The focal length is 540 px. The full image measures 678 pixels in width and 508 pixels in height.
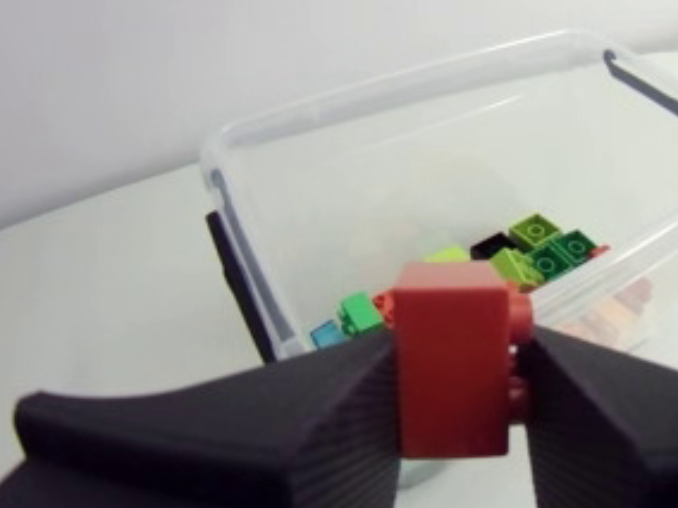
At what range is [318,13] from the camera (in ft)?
1.694

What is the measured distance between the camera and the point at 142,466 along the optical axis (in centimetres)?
4.4

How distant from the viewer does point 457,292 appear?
0.085 m

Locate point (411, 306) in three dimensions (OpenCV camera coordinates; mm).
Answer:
(12, 9, 87)

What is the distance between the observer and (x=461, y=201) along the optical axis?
0.384 metres

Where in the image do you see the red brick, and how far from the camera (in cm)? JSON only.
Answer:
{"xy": [452, 342], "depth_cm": 8.7}

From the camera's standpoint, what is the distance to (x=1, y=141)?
1.608 ft

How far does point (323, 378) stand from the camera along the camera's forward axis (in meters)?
0.069

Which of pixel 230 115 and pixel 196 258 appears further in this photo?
pixel 230 115

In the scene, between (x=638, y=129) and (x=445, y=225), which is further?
(x=445, y=225)

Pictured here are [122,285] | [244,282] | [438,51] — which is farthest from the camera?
[438,51]

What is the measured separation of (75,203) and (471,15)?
0.502 metres

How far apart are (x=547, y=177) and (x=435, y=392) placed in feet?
1.206

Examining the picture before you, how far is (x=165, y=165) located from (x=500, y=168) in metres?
0.375

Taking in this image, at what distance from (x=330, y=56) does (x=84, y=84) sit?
264 millimetres

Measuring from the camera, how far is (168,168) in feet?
1.922

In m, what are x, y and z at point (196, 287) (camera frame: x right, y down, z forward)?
(-0.123, 0.030, 0.454)

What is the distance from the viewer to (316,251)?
0.354 meters
